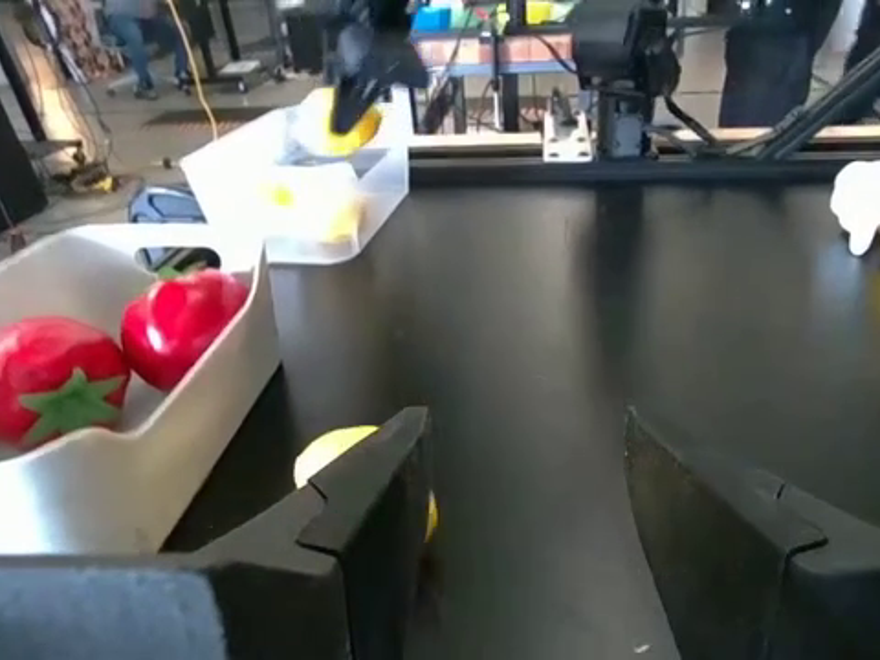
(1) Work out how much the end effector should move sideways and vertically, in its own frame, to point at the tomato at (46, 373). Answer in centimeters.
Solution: It's 21 centimeters to the left and 6 centimeters down.
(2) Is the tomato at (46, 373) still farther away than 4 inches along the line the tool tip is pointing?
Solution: Yes
